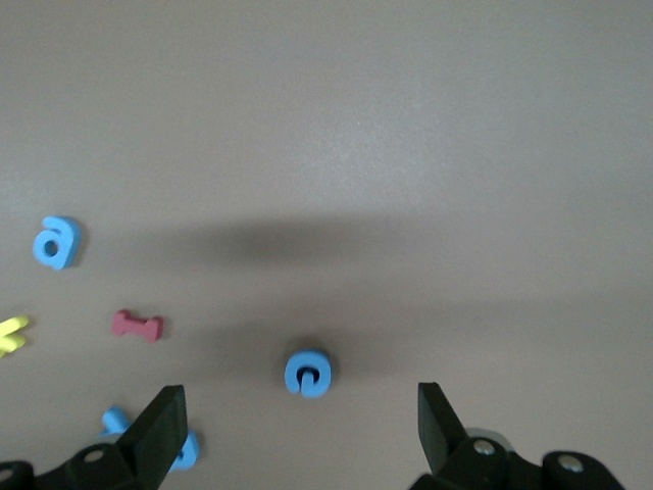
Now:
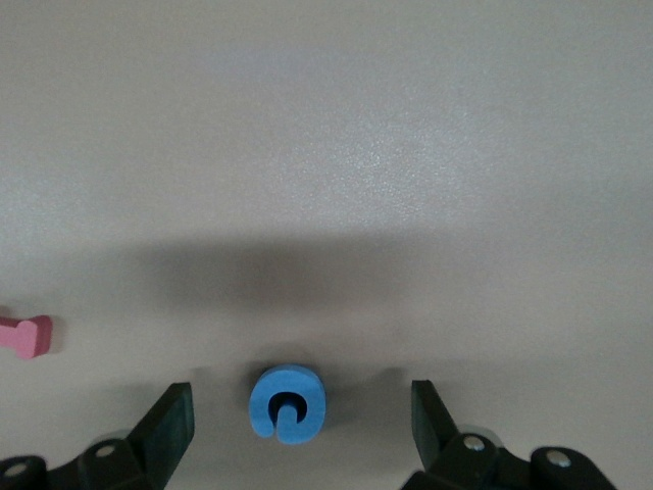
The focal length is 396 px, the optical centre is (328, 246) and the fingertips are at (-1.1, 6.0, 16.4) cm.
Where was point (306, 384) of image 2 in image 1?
[320, 361]
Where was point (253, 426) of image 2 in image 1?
[287, 385]
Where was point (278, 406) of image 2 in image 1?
[301, 375]
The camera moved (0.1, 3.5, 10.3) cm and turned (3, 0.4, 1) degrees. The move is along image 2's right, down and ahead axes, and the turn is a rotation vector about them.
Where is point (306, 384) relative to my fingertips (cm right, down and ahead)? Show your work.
Match in image 1: (320, 361)
Lens distortion: small, but the parallax is too slight for a reliable depth
Depth by eye ≈ 15.3 cm
Right of the camera = (x - centre x) · depth / focal length = (306 - 328) · 15.3 / 396 = -0.9 cm
Down from the camera = (y - centre y) · depth / focal length = (384 - 246) · 15.3 / 396 = 5.3 cm
From the fingertips = (right, down, depth) - fingertips = (-0.9, 5.3, 15.3) - (-1.1, 6.0, 16.4) = (0.2, -0.7, -1.1) cm
If I closed now, would that point be between the fingertips? yes
